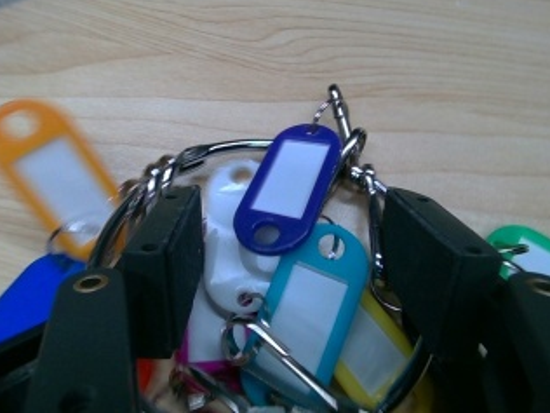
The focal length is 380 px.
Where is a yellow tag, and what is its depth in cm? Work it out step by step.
Pixel: (44, 157)
Opposite edges: (23, 197), (88, 147)
Size in the image = √((88 − 23)² + (197 − 147)²) = 82 px
Actual size ≈ 2.6 cm
Distance from the camera = focal length × actual size ÷ size in the image = 380 × 2.6 ÷ 82 = 12.0 cm
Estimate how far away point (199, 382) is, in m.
0.093
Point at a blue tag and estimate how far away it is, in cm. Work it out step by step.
Pixel: (277, 213)
Opposite edges: (256, 172), (321, 205)
Size in the image = √((321 − 256)² + (205 − 172)²) = 73 px
Actual size ≈ 2.1 cm
Distance from the camera = focal length × actual size ÷ size in the image = 380 × 2.1 ÷ 73 = 10.9 cm
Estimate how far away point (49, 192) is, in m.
0.121
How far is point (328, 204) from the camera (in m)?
0.120
